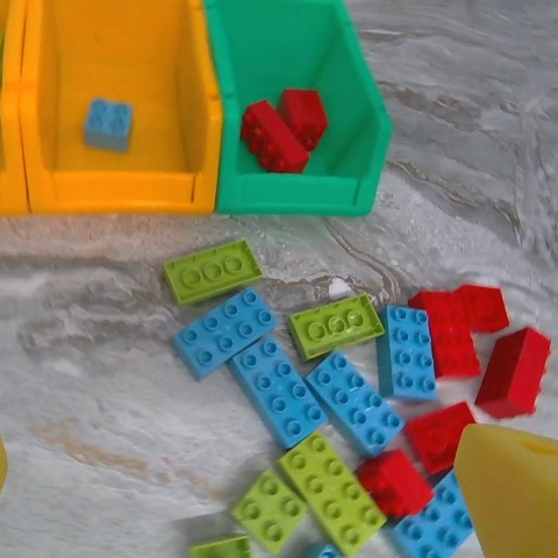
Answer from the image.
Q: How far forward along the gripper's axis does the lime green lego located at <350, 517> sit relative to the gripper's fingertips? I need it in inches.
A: 4.2 inches.
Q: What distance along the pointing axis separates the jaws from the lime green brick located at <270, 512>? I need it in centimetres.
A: 10.2 centimetres.
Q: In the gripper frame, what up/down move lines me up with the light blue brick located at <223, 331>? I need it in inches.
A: Down: 3.3 inches.
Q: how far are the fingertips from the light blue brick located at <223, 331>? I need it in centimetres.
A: 19.9 centimetres.
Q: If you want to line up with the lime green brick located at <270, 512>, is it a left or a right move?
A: Right.
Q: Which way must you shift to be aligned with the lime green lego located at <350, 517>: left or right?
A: Right.
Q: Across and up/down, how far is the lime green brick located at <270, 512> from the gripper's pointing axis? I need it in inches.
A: Right: 0.9 inches / down: 6.0 inches.
